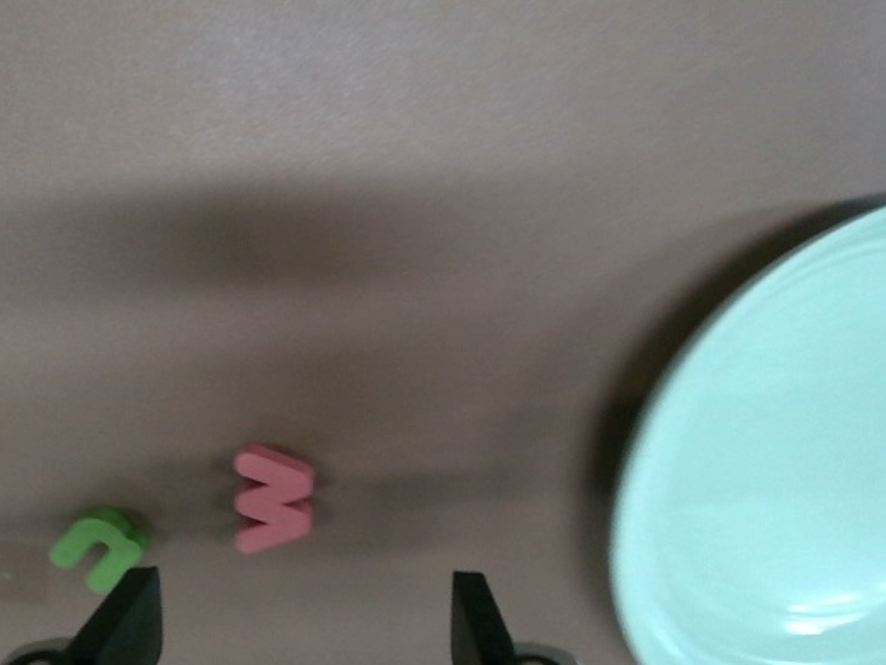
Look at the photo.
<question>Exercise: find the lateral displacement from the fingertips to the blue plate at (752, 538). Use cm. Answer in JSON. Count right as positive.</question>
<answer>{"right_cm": 15.0}</answer>
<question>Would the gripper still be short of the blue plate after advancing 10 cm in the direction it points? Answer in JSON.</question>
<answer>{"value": false}</answer>
